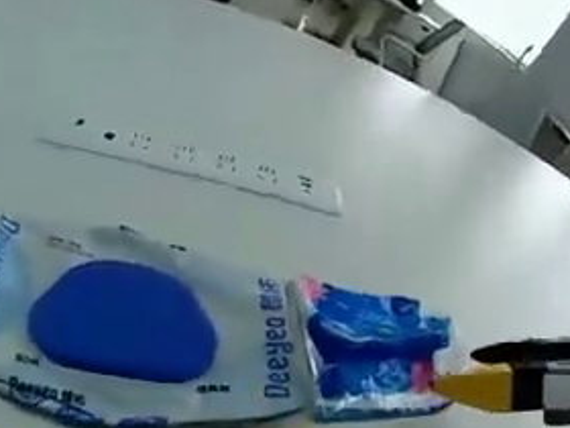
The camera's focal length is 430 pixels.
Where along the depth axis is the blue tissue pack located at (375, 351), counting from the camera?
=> 11.1 in
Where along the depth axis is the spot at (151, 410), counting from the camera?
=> 7.7 in
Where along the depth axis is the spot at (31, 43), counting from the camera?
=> 16.7 in
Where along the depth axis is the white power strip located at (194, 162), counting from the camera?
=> 15.1 in
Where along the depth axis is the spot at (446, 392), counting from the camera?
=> 8.8 in
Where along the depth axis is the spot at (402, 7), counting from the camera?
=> 114.6 in
